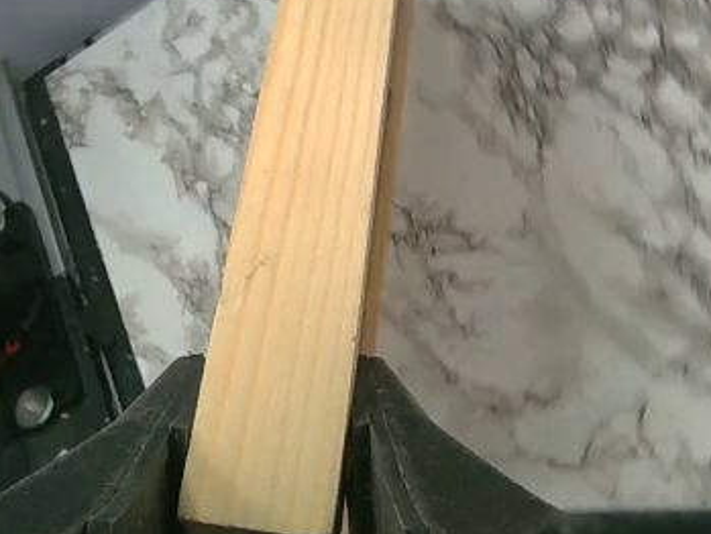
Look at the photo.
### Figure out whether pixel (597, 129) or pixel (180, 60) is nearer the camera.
pixel (597, 129)

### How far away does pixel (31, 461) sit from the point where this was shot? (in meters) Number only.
0.512

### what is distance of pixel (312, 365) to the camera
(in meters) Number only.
0.110

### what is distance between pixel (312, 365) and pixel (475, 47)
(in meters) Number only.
0.474

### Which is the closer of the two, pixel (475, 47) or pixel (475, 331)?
pixel (475, 331)

